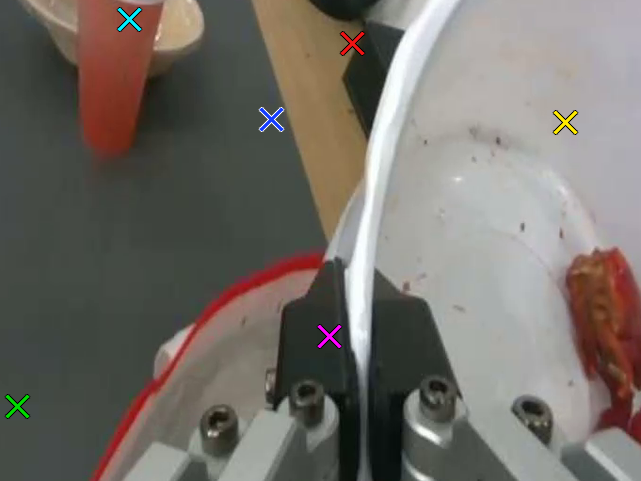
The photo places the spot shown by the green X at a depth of 372 mm.
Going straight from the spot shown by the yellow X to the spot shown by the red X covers 725 mm.
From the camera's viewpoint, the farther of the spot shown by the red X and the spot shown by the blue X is the spot shown by the red X.
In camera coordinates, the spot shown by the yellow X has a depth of 213 mm.
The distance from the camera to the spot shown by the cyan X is 411 mm.
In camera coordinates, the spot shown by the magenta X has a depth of 106 mm.
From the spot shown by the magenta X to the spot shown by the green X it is 378 mm.
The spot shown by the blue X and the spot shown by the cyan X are 289 mm apart.
